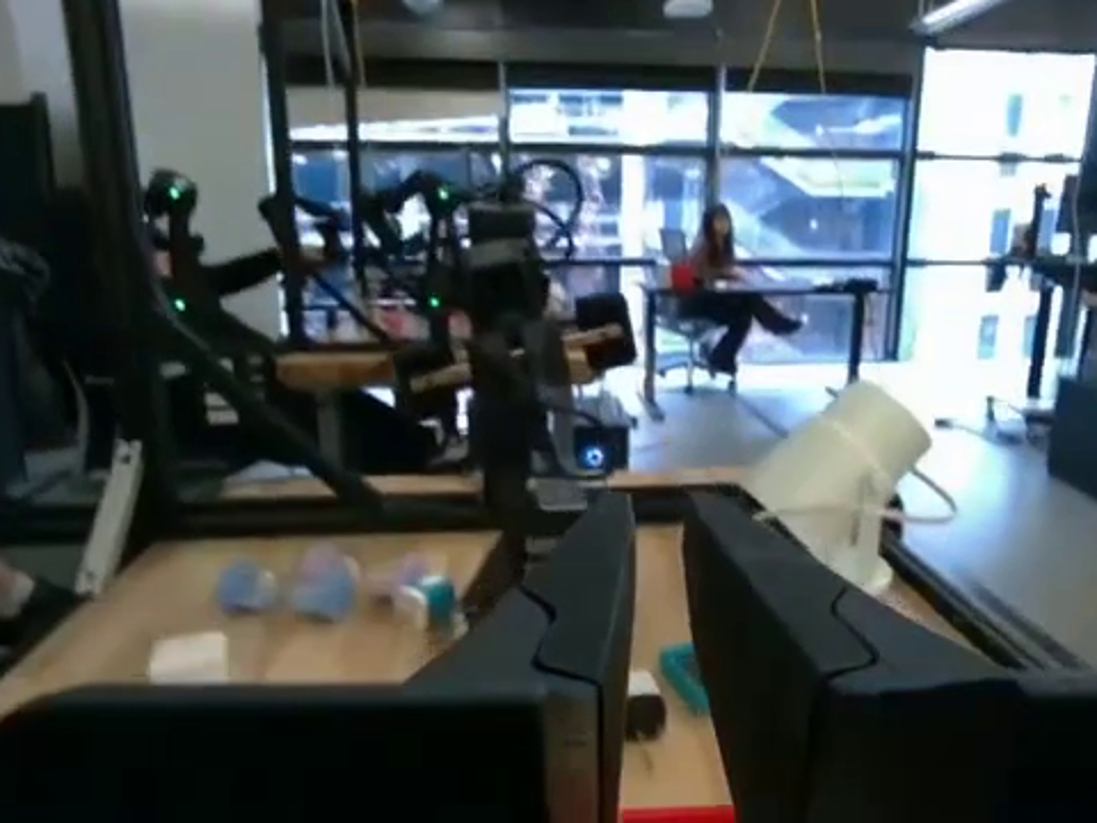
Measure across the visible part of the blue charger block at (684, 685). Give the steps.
Real span ≈ 5.0 cm
Edge pixels: (674, 648), (692, 714)
Span in pixels = √((692 - 674)² + (714 - 648)²) = 68 px
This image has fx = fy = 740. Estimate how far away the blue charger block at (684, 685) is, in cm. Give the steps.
Depth = focal length · real span / span in pixels = 740 · 5.0 / 68 = 54.4 cm
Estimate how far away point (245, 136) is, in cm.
338.9
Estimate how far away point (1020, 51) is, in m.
4.51
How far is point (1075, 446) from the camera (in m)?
3.20
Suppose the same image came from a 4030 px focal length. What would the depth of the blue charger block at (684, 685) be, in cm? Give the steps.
Depth = focal length · real span / span in pixels = 4030 · 5.0 / 68 = 296.3 cm
